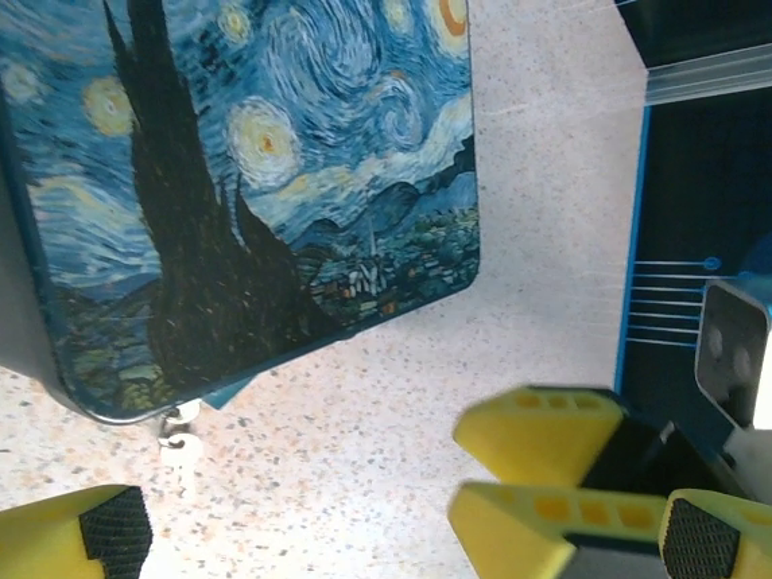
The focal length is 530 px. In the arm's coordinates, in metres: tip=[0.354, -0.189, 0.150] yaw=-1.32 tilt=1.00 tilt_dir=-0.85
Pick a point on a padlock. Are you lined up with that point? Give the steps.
Padlock: pixel (178, 440)
Going straight down, the gripper lands at: (72, 402)
Offset right in the image ≈ 0.038 m
Offset up in the image ≈ -0.023 m
Image right, in the arm's axes = (cos(yaw), sin(yaw)) = (cos(-1.32), sin(-1.32)) = (0.248, -0.969)
Image up, in the arm's axes = (-sin(yaw), cos(yaw)) = (0.969, 0.248)
Move = offset right · image right + offset up · image up = 0.038 · (0.248, -0.969) + (-0.023) · (0.969, 0.248) = (-0.013, -0.043) m
Goal = tip + move = (0.354, -0.189) + (-0.013, -0.043) = (0.341, -0.232) m
Distance to move = √((-0.013)² + (-0.043)²) = 0.045 m
Lined up (within 0.02 m)? 0.045 ≥ 0.02, so no
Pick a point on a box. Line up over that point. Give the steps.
Box: pixel (232, 175)
Going straight down, the gripper lands at: (72, 402)
Offset right in the image ≈ 0.011 m
Offset up in the image ≈ 0.067 m
Image right, in the arm's axes = (cos(yaw), sin(yaw)) = (cos(-1.32), sin(-1.32)) = (0.248, -0.969)
Image up, in the arm's axes = (-sin(yaw), cos(yaw)) = (0.969, 0.248)
Move = offset right · image right + offset up · image up = 0.011 · (0.248, -0.969) + 0.067 · (0.969, 0.248) = (0.068, 0.006) m
Goal = tip + move = (0.354, -0.189) + (0.068, 0.006) = (0.422, -0.183) m
Distance to move = √(0.068² + 0.006²) = 0.068 m
Lined up to begin with (within 0.02 m)? 0.068 ≥ 0.02, so no
